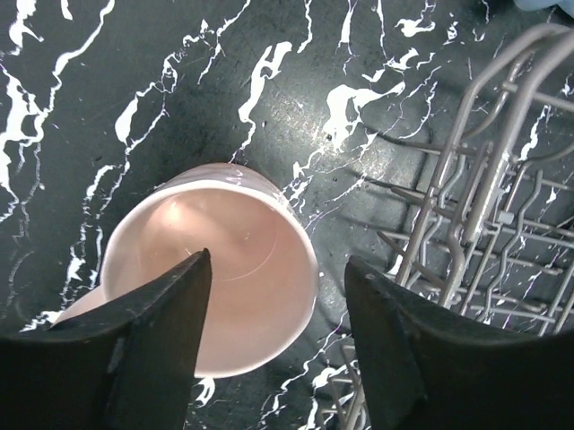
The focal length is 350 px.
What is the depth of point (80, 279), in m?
0.227
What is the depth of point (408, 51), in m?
0.210
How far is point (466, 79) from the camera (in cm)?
21.7
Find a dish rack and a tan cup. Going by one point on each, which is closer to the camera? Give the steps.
Dish rack: pixel (485, 251), depth ≈ 24.2 cm
Tan cup: pixel (221, 208), depth ≈ 21.9 cm
Comparison: 21.9 < 24.2
Closer: tan cup
